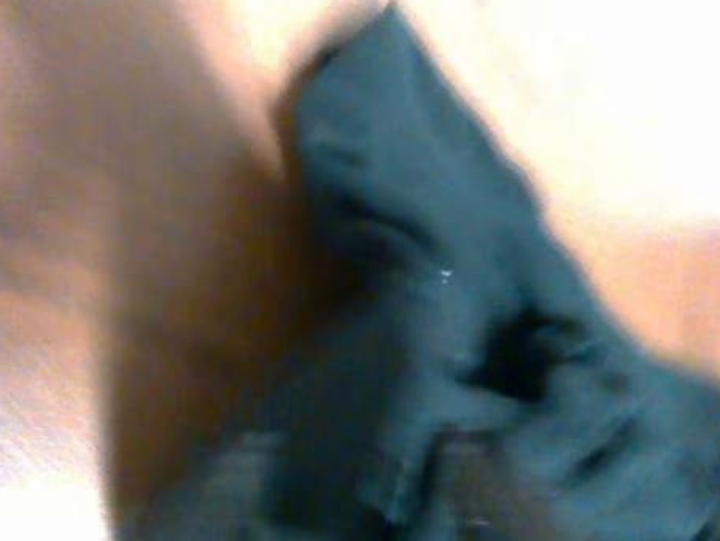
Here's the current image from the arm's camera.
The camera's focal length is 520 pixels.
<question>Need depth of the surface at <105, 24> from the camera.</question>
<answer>18.7 cm</answer>
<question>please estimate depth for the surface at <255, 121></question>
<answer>22.3 cm</answer>
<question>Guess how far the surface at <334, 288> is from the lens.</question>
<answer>24.0 cm</answer>
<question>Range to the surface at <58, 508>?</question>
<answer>16.4 cm</answer>
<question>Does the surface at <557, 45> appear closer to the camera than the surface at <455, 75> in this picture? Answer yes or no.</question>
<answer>no</answer>
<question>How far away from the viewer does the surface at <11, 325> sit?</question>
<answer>16.1 cm</answer>
